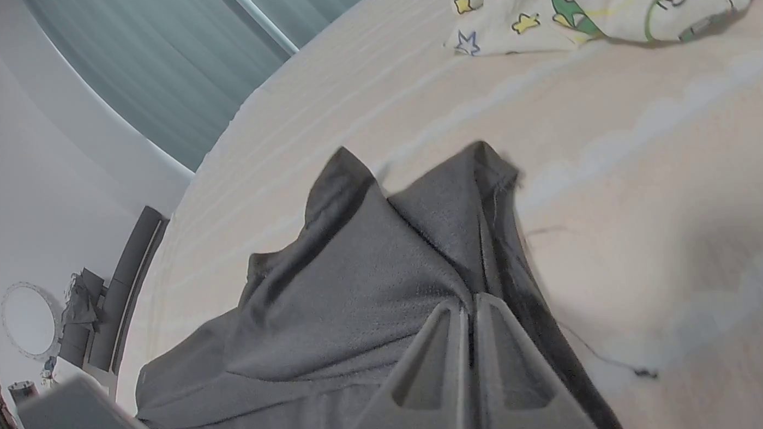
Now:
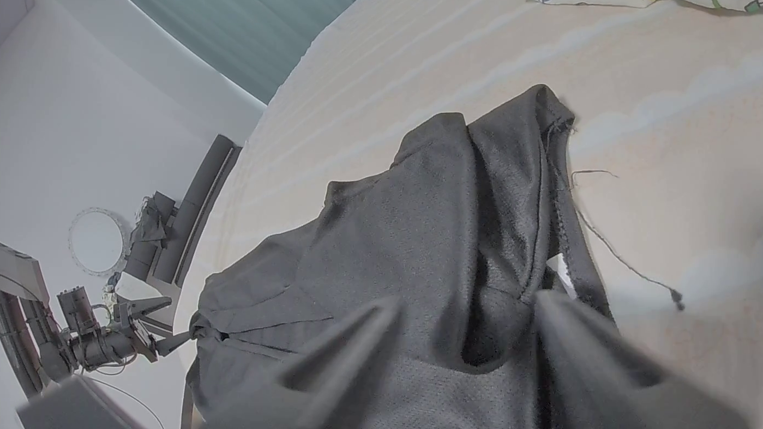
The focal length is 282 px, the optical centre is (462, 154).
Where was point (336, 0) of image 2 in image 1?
[266, 62]
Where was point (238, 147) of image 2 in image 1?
[166, 221]
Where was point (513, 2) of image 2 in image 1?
[442, 57]
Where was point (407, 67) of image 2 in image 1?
[336, 130]
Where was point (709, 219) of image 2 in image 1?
[683, 261]
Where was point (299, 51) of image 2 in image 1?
[229, 115]
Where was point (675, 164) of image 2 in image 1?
[635, 208]
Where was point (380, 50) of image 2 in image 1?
[309, 113]
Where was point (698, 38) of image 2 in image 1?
[635, 74]
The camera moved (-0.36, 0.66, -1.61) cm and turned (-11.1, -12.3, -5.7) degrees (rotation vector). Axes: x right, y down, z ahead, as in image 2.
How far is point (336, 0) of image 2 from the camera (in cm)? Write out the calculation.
In image 1: (266, 62)
Lens distortion: too large to triangulate
Depth ≈ 147.1 cm
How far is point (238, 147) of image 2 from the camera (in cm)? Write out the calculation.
In image 1: (166, 221)
Lens distortion: too large to triangulate
Depth ≈ 193.9 cm
